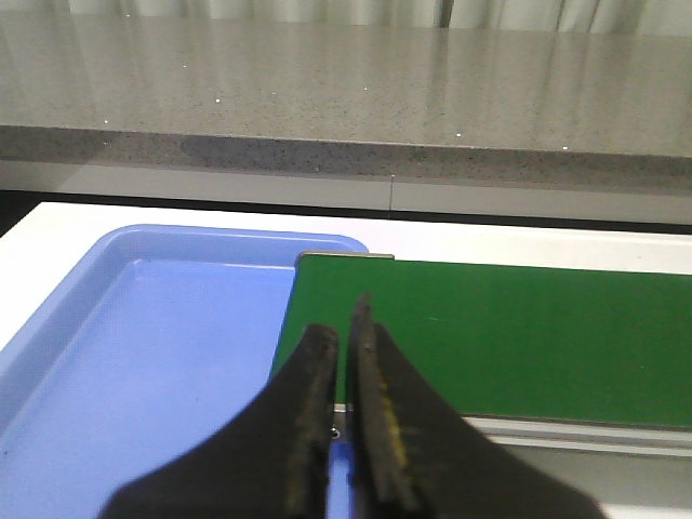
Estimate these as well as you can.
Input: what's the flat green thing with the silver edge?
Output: It looks like a small conveyor belt.
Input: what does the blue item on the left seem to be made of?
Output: It seems to be made of plastic.
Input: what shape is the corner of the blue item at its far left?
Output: Rounded
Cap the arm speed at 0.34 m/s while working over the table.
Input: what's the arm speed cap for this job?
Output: 0.34 m/s
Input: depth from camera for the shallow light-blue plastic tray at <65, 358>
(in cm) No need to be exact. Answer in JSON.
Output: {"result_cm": 42}
